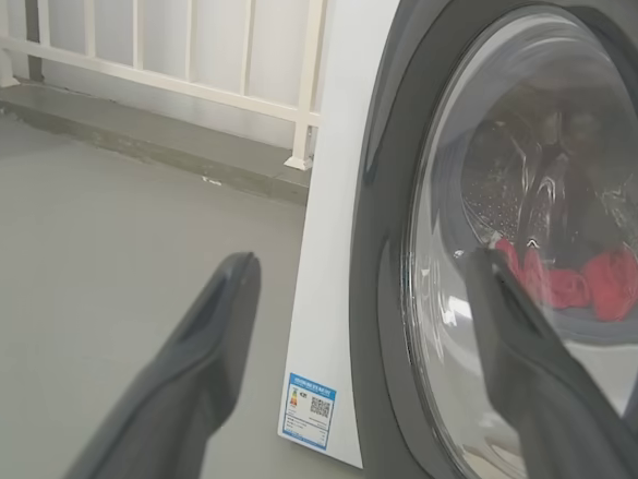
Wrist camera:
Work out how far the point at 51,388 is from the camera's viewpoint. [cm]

82.1 cm.

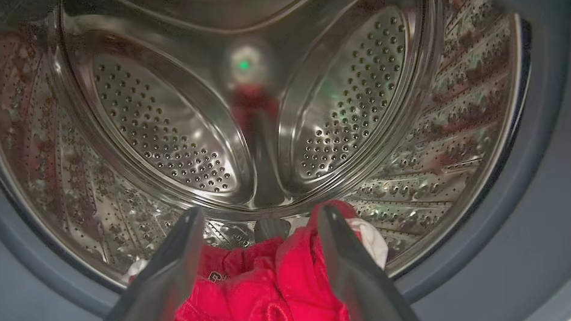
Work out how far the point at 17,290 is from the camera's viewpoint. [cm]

15.2 cm.

